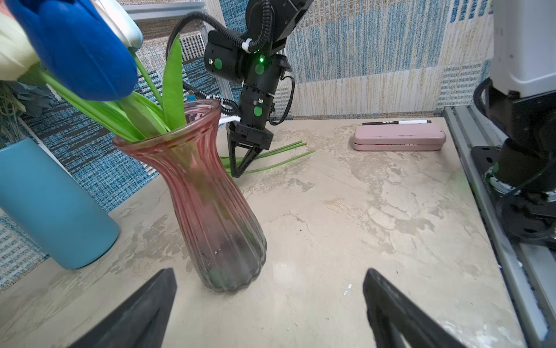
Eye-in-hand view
[request] Before approaching the green stem at (159, 97), how far must I move horizontally and vertically to be lined up?
[reply] left by 0.100 m / up by 0.061 m
[request] I'd like to know the vertical offset, gripper frame, from my fingers' line to the short blue tulip at (80, 50).
[reply] up by 0.093 m
[request] does the pink vase at (219, 224) fall within 0.3 m of gripper tips
[reply] yes
[request] Estimate how much forward motion is left before the fingertips draw level with the short blue tulip at (80, 50).
[reply] 0.031 m
[request] Is the target, the pink case at (423, 137), left or right of where the fingers are?
[reply] right
[request] How far apart sideways are the gripper tips and the short blue tulip at (80, 50), and in what direction?
[reply] left by 0.075 m
[request] Suppose you drive the end effector forward by 0.7 m. Would you still come up short of the pink case at (423, 137)?
[reply] no
